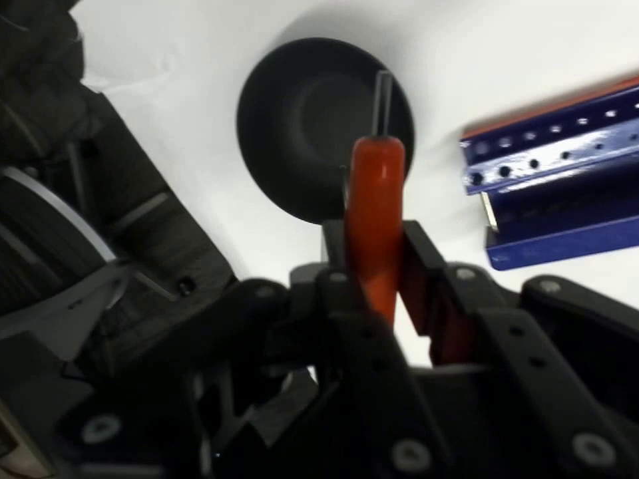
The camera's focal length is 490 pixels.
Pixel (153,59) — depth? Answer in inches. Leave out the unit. 20.4
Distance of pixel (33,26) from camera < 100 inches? yes
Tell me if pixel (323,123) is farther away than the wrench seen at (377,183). yes
